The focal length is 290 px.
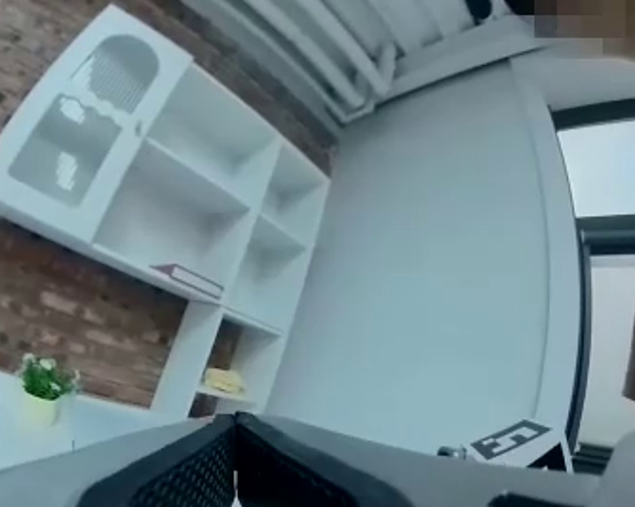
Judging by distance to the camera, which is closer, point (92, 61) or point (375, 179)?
point (92, 61)

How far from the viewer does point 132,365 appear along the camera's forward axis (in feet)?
2.60

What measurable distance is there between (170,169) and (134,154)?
0.16 m

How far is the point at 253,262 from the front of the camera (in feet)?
3.75

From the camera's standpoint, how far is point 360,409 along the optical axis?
3.385 feet

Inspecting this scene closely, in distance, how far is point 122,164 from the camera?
556 millimetres

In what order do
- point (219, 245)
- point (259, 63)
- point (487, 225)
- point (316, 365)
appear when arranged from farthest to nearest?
point (259, 63)
point (316, 365)
point (487, 225)
point (219, 245)

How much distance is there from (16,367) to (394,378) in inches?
50.14

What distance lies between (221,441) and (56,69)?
826 mm

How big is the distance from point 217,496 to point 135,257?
2.918ft

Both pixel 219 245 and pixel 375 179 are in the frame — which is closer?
pixel 219 245

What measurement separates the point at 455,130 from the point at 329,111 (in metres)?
0.73

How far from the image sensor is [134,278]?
0.82m

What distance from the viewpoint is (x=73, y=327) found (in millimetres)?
653

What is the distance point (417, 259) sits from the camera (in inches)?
47.13

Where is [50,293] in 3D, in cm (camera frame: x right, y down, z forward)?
(-78.4, 11.4, 60.6)

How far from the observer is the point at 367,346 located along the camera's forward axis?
114.4 cm

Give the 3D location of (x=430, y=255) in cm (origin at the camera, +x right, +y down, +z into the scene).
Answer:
(44.6, 0.5, 116.8)

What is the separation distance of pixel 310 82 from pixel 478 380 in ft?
4.87

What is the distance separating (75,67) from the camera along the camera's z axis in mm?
462

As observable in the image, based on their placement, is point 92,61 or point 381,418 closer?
point 92,61

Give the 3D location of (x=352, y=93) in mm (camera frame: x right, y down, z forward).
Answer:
(215, -818, 1448)

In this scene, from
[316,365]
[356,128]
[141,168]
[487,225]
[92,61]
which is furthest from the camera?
[356,128]
